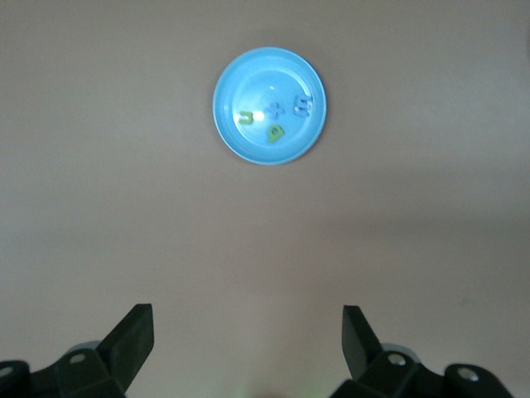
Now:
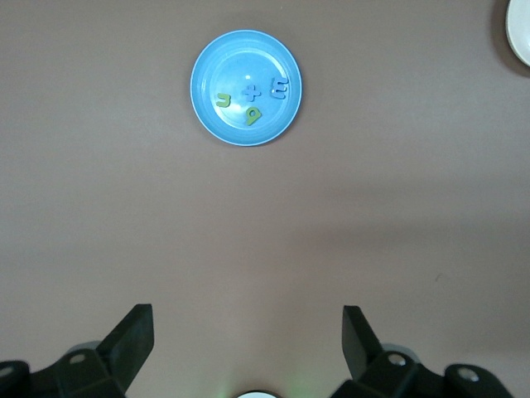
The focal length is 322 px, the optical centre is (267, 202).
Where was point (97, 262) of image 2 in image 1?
[120, 272]
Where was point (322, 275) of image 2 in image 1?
[341, 295]
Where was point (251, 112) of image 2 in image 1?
[273, 130]
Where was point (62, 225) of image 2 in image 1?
[88, 235]
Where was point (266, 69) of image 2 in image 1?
[289, 86]
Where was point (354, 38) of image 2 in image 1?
[382, 55]
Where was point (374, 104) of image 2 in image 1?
[401, 123]
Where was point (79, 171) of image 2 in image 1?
[104, 184]
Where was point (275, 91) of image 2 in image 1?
[298, 109]
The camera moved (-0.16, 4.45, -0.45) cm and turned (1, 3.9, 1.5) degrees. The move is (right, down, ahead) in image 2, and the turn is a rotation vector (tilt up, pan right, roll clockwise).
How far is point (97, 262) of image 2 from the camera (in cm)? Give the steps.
Match in image 1: (120, 272)
Lens distortion: small
With the camera's turn undone = (120, 272) rotated by (-1, -3.9, -1.5) degrees = (94, 285)
Parallax in y = 285 - 262 = 23 px
Pixels from centre = 285 - 202 = 83 px
Depth = (focal length * move down - pixels from centre * move ahead) / parallax = (322 * 4.45 - 83 * (-0.45)) / 23 = (1432.9 - (-37.35)) / 23 = 1470.25 / 23 = 63.9 cm
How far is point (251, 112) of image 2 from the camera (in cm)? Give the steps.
Match in image 1: (273, 130)
Lens distortion: small
With the camera's turn undone = (273, 130) rotated by (-1, -3.9, -1.5) degrees = (249, 136)
Parallax in y = 136 - 112 = 24 px
Pixels from centre = 136 - 202 = -66 px
Depth = (focal length * move down - pixels from centre * move ahead) / parallax = (322 * 4.45 - (-66) * (-0.45)) / 24 = (1432.9 - 29.7) / 24 = 1403.2 / 24 = 58.5 cm
